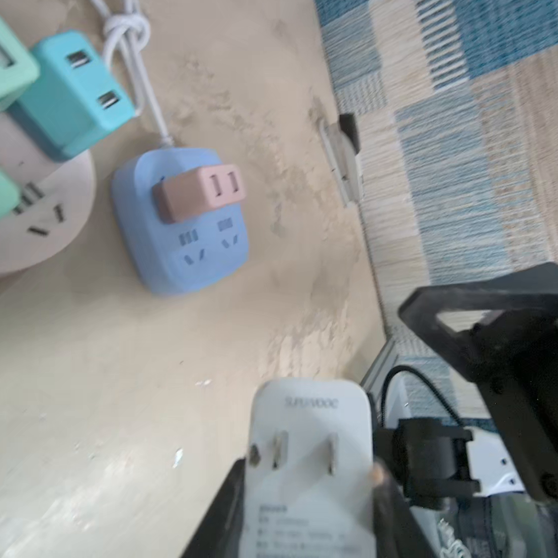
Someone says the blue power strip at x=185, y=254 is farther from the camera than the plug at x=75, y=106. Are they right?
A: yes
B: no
A
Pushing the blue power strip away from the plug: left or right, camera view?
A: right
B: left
A
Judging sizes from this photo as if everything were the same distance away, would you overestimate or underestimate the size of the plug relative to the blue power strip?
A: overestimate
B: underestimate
A
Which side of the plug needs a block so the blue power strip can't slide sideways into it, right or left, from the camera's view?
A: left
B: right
B
